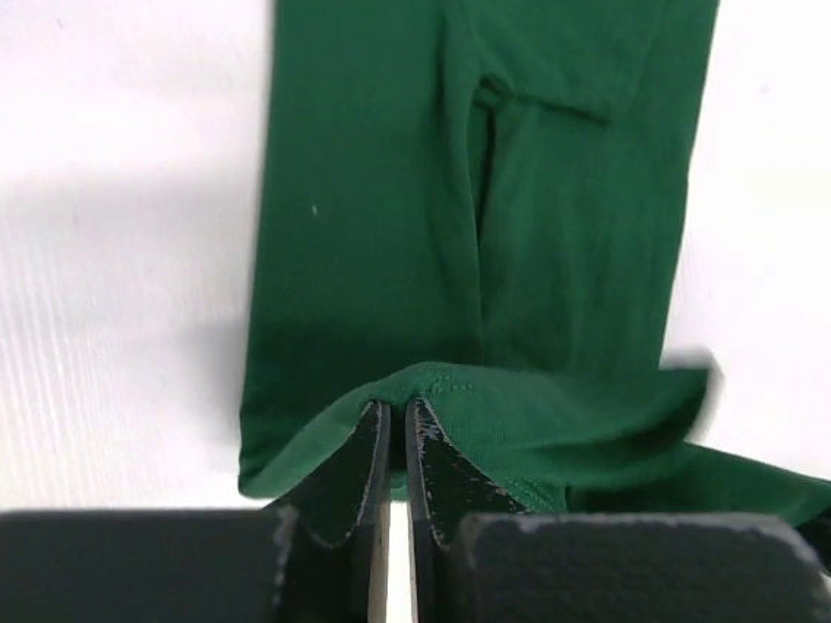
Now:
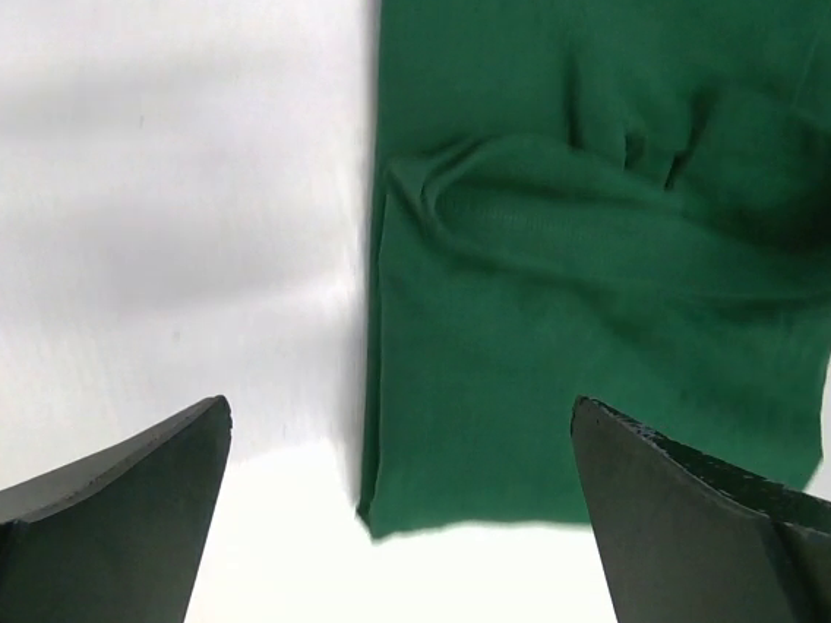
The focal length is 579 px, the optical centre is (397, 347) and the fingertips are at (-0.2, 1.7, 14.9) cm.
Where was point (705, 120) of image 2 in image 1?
[562, 74]
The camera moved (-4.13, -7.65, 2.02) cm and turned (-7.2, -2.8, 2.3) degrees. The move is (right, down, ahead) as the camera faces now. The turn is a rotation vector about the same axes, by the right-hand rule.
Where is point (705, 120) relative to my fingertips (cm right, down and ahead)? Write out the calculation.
In image 1: (562, 74)
Lens distortion: small
Corrected for the turn = (562, 74) rotated by (7.2, 2.8, -2.3) degrees = (593, -34)
Parallax in y = -34 - 120 = -154 px
Pixels from centre = -34 - 347 = -381 px
Depth = (focal length * move down - pixels from centre * move ahead) / parallax = (579 * (-7.65) - (-381) * 2.02) / (-154) = (-4429.35 - (-769.62)) / (-154) = -3659.73 / (-154) = 23.8 cm
Right of the camera ≈ 13.0 cm
Down from the camera ≈ -9.5 cm
From the fingertips = (right, down, depth) - fingertips = (13.0, -9.5, 23.8) - (-0.2, 1.7, 14.9) = (13.2, -11.2, 8.9) cm
If I closed now, would that point be between the fingertips? no
